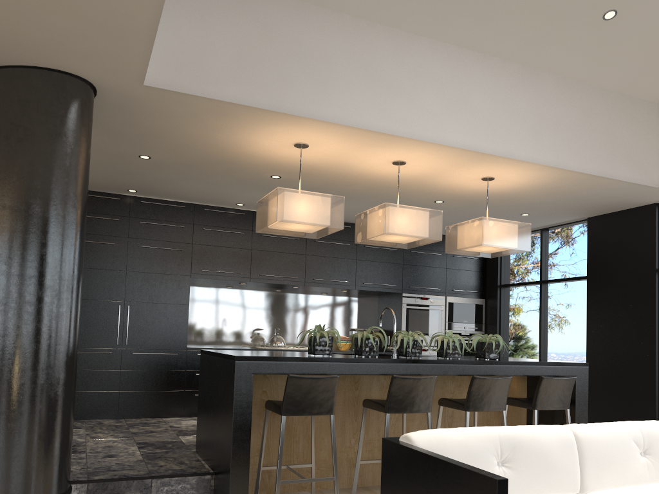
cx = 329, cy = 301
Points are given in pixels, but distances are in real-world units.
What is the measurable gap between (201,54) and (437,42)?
189 centimetres

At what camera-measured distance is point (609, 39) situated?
15.0ft

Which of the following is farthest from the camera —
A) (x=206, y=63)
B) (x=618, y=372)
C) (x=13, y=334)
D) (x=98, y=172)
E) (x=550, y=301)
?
(x=550, y=301)

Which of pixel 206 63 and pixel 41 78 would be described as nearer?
pixel 41 78

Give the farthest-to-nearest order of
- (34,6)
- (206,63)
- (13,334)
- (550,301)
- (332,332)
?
(550,301) → (332,332) → (206,63) → (13,334) → (34,6)

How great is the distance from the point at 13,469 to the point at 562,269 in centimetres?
633

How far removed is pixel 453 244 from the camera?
17.3 ft

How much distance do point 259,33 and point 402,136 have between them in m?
1.25

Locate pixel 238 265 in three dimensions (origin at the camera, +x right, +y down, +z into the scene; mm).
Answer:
(-1105, -430, 6891)

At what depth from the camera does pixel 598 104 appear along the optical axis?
512 cm

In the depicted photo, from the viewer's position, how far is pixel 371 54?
13.8 ft

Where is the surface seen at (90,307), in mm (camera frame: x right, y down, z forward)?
(-2612, 70, 6206)

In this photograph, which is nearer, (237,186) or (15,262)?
(15,262)

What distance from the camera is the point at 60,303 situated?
11.0ft

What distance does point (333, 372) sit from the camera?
395 centimetres

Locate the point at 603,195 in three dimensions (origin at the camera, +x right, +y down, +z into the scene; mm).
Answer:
(2779, -1069, 5752)

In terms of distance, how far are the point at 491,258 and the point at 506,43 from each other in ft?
13.7

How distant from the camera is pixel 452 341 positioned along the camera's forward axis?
459 cm

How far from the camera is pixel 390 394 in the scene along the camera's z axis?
4.05m

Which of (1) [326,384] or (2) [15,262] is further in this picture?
(1) [326,384]

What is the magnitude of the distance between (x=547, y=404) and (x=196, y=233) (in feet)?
14.0

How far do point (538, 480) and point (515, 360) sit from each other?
2188 mm

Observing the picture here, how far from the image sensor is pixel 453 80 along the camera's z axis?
4.49 meters
